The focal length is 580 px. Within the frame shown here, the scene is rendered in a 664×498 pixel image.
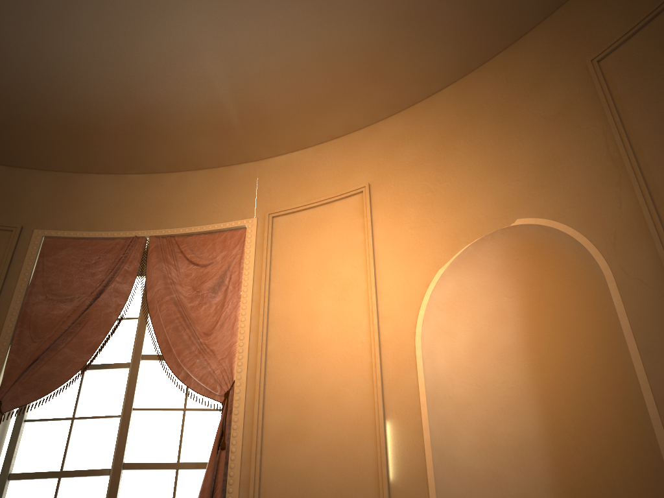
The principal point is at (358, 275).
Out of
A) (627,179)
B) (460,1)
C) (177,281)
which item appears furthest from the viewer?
(177,281)

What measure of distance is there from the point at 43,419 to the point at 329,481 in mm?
1787

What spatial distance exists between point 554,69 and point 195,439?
2724 mm

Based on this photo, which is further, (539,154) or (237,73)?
(237,73)

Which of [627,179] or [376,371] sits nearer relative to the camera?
[627,179]

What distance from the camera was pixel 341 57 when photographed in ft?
10.6

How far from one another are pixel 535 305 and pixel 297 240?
143 cm

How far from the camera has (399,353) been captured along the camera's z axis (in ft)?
9.24

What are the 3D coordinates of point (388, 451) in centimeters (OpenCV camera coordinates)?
(13, 80, 261)

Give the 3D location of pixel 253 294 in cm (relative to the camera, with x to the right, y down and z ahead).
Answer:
(-62, 11, 336)

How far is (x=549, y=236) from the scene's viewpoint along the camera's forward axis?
2701 millimetres

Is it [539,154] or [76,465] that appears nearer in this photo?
[539,154]

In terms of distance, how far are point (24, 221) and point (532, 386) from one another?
128 inches

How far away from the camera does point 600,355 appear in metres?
2.62

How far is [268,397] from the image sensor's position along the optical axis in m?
2.99

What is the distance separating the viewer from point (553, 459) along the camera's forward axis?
263 centimetres

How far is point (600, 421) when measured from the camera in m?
2.55

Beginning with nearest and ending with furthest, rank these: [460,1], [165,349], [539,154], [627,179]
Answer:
[627,179] → [539,154] → [460,1] → [165,349]

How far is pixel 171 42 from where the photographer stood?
3.12 meters

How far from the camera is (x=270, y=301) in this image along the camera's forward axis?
3.30 metres

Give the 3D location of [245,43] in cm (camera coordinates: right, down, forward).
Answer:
(-62, -127, 314)

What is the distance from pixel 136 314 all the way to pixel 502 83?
8.52ft

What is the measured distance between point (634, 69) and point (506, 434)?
1.76m
